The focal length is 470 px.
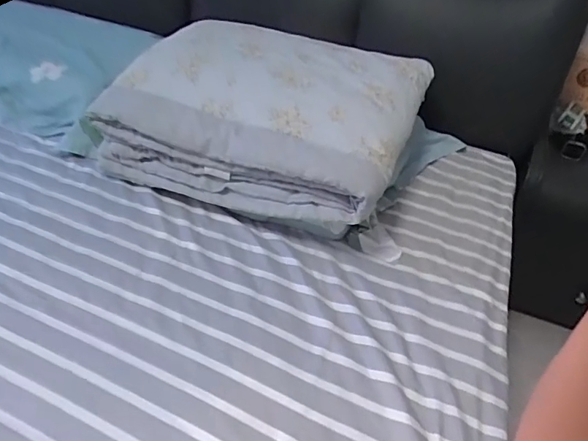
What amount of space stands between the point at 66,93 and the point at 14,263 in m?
0.442

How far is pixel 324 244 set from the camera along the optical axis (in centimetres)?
81.7

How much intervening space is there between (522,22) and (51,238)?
1124 mm

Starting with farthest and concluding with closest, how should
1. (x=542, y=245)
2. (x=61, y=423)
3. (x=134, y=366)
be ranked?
(x=542, y=245) → (x=134, y=366) → (x=61, y=423)

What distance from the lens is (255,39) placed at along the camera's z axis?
3.184 ft

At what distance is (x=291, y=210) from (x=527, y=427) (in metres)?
0.459

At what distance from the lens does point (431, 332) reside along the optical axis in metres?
0.692

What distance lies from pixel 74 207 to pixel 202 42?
1.323ft

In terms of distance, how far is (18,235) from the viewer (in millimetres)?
801

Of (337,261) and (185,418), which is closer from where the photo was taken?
(185,418)

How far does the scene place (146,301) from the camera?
71.7cm

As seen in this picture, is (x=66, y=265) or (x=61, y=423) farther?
(x=66, y=265)

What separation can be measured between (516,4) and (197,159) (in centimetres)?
85.3

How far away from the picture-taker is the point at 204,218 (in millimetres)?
864

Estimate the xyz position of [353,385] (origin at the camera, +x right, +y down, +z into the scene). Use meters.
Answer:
(0.079, 0.220, 0.626)

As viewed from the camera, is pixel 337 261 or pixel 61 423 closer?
pixel 61 423

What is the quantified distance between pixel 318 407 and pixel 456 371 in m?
0.200

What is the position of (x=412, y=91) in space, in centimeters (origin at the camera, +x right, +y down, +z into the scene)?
(21.7, -23.6, 86.3)

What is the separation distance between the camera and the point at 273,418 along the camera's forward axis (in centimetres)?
59.0

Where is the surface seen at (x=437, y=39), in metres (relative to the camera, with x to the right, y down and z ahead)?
(0.320, -0.406, 1.054)

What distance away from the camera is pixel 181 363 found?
63.7 centimetres

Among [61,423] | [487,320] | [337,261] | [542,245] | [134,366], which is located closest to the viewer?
[61,423]

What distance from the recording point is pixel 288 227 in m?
0.847
